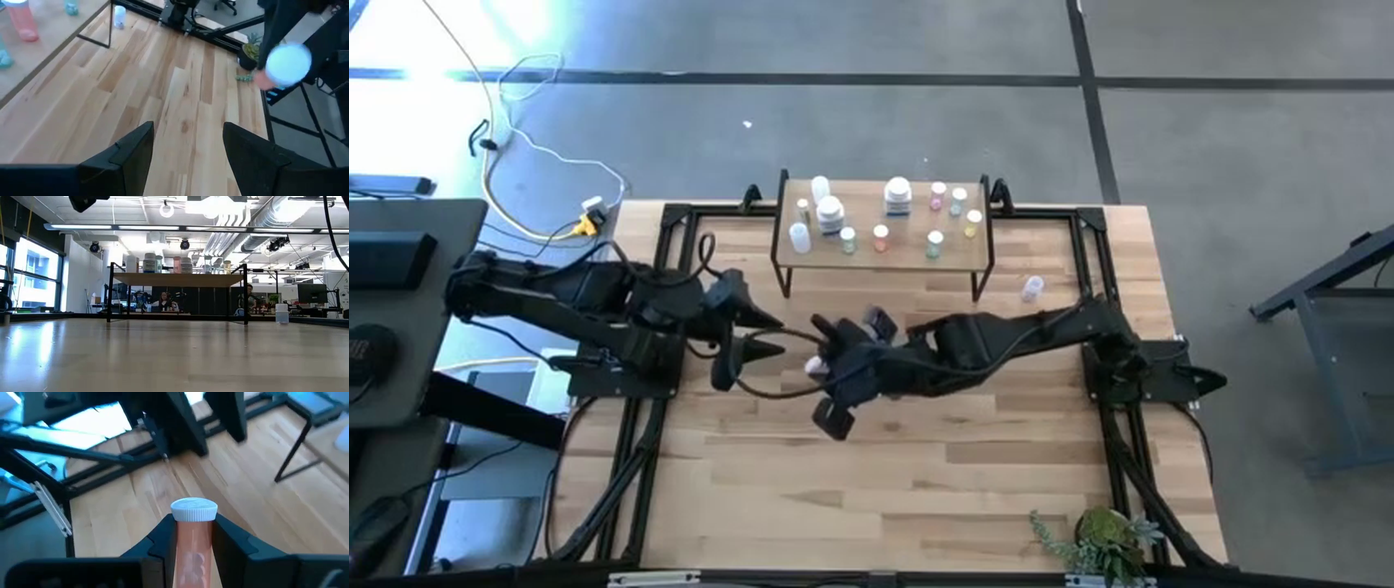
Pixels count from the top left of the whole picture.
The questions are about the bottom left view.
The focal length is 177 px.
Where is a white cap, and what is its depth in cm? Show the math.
Pixel: (195, 508)
Opposite edges: (171, 509), (217, 509)
Size in the image = 217 - 171 = 46 px
Physical size ≈ 2.4 cm
Distance from the camera = focal length × physical size / size in the image = 177 × 2.4 / 46 = 9.2 cm
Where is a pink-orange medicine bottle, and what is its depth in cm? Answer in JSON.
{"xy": [192, 547], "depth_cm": 9.3}
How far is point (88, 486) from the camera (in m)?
0.509
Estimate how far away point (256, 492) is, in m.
0.427
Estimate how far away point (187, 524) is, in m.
0.092
